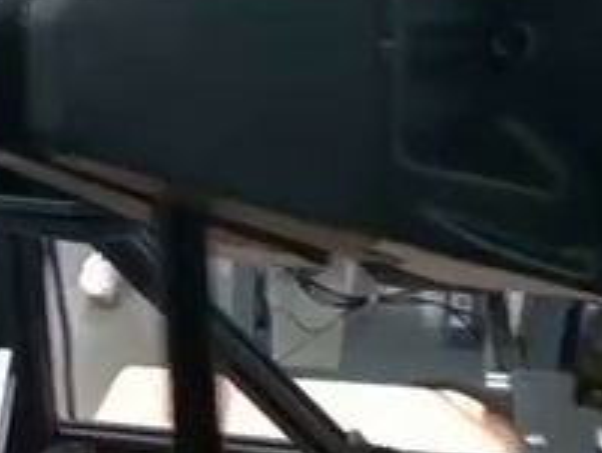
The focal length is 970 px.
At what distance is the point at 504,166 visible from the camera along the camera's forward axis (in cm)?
9.4

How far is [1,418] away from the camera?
1.741 ft

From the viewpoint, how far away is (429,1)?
87 millimetres

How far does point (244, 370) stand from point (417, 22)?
463 millimetres

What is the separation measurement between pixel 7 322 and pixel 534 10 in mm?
490

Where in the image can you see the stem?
(184, 448)

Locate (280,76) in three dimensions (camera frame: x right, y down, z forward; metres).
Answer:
(-0.002, -0.013, 0.087)

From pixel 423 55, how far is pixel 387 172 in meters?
0.01

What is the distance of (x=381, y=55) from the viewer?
0.285ft

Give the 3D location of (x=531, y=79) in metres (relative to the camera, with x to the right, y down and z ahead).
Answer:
(0.020, -0.013, 0.092)

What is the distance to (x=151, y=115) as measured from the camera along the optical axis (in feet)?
0.28

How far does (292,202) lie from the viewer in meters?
0.09

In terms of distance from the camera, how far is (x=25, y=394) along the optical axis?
54.9 cm

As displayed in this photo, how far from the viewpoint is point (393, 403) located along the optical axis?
70.1 cm
